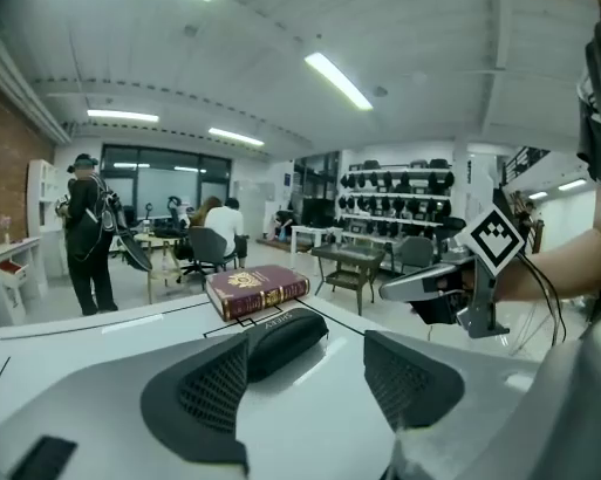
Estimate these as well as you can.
Prompt: Locate the case with one point.
Response: (284, 338)

